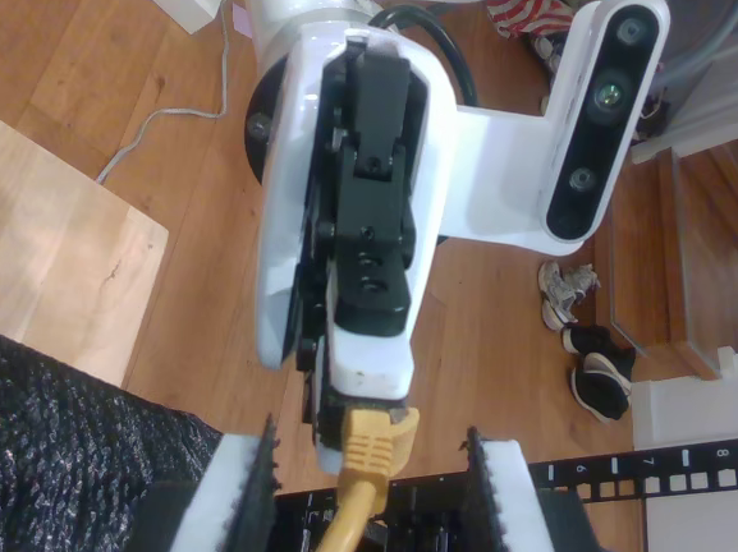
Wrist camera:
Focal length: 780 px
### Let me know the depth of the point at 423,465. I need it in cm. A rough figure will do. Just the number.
223

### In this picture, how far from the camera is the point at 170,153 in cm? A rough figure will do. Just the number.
182

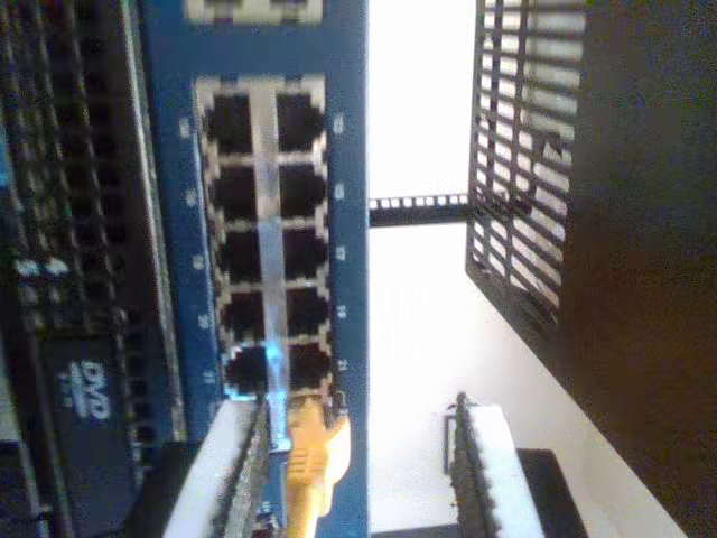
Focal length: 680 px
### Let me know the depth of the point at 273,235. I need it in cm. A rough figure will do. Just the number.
15

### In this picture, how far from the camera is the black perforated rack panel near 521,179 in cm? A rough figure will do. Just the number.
47

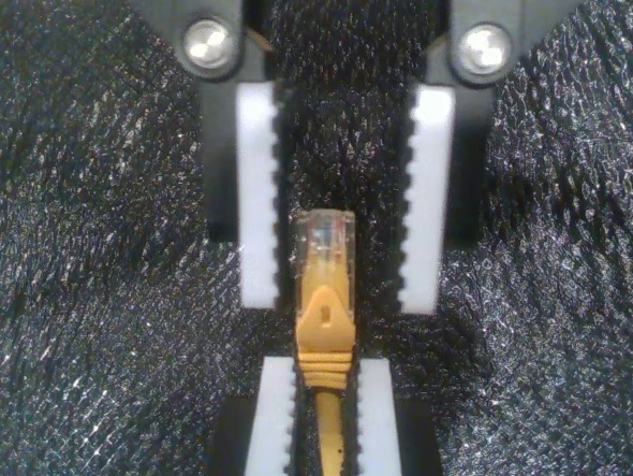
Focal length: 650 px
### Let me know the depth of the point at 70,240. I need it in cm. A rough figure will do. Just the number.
39

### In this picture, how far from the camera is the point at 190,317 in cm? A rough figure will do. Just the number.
37

